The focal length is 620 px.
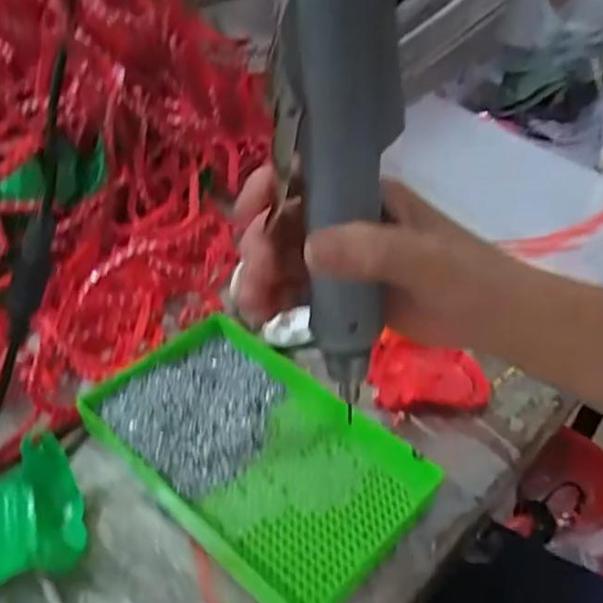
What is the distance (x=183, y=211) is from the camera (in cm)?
65.5

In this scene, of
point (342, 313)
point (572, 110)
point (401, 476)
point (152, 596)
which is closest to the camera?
point (342, 313)

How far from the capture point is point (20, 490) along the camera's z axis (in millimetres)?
423

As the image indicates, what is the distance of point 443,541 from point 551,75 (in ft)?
5.474

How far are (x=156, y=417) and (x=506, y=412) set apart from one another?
28.8cm

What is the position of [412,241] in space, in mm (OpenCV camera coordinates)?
(43, -23, 244)

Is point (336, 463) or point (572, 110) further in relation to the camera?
point (572, 110)

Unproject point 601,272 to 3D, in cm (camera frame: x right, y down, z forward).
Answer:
(32.2, -3.1, 67.8)

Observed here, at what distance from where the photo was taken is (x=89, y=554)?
41.4 cm

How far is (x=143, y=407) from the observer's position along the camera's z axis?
1.585 feet

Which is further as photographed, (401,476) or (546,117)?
(546,117)

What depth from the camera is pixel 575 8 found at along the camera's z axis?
151.8cm

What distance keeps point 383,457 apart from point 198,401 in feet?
0.500

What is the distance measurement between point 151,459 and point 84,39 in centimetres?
46.2

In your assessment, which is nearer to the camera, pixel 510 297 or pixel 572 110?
pixel 510 297

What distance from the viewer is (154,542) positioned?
43.6cm

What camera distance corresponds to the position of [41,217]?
356 mm

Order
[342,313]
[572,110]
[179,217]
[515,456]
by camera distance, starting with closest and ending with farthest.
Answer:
1. [342,313]
2. [515,456]
3. [179,217]
4. [572,110]

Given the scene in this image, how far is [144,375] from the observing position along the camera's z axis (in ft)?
1.672

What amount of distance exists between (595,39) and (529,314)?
5.383ft

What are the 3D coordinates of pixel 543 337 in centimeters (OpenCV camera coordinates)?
(11.6, 1.7, 30.2)

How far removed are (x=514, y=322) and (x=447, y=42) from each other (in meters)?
1.322

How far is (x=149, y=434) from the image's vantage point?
1.534 feet
